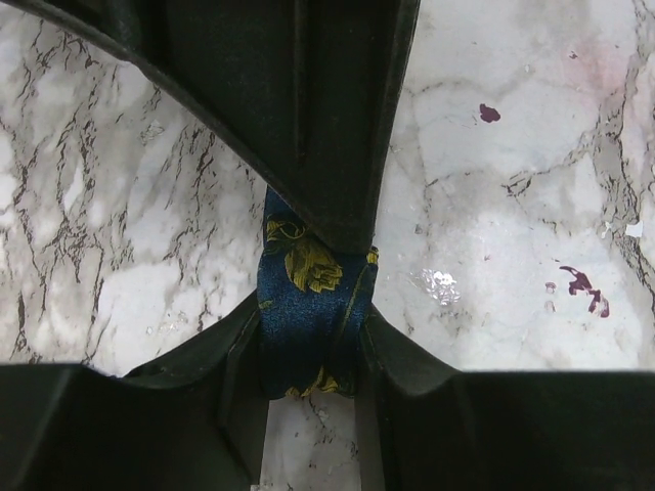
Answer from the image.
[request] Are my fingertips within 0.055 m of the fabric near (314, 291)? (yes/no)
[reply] yes
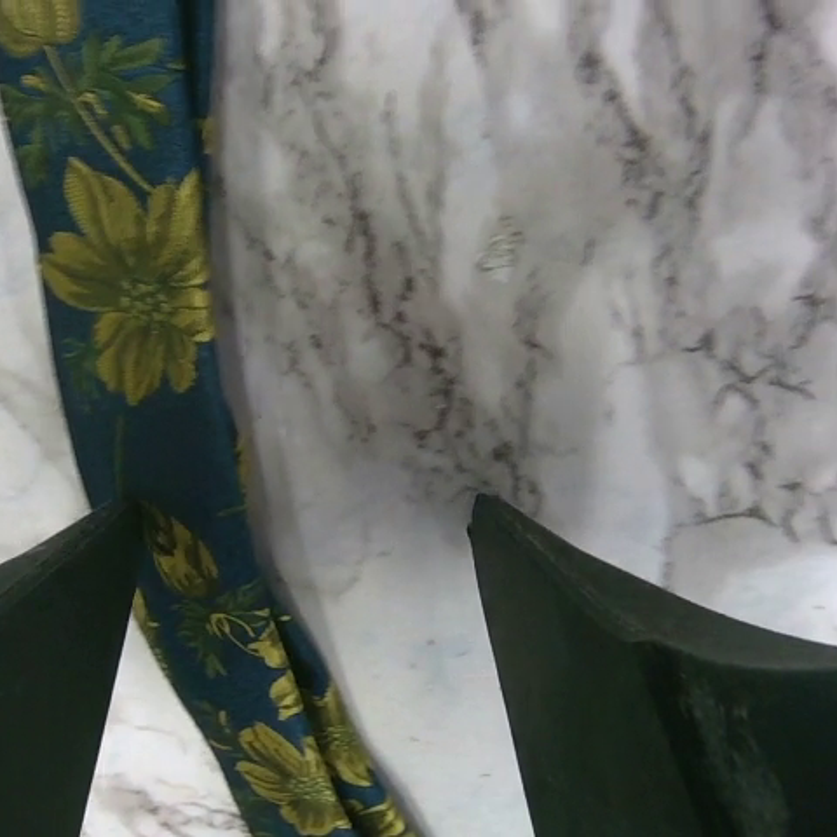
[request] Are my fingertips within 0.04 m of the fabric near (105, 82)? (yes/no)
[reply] no
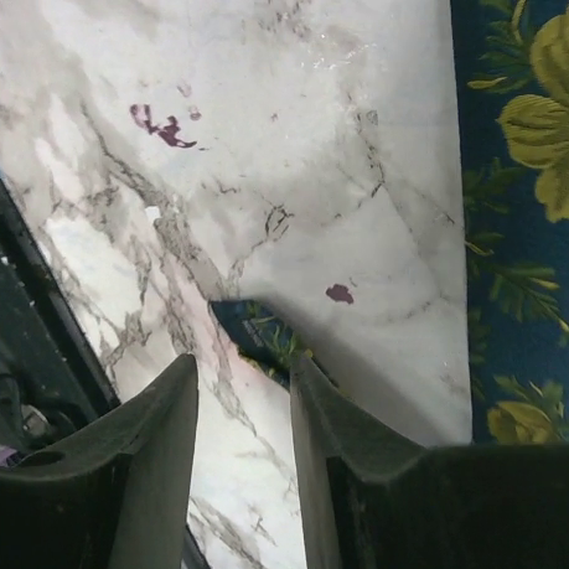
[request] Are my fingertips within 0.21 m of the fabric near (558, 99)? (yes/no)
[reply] yes
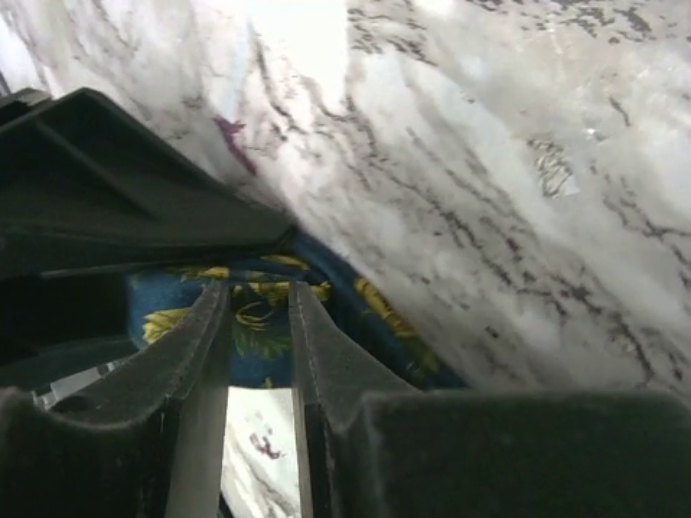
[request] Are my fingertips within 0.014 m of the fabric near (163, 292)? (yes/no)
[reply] no
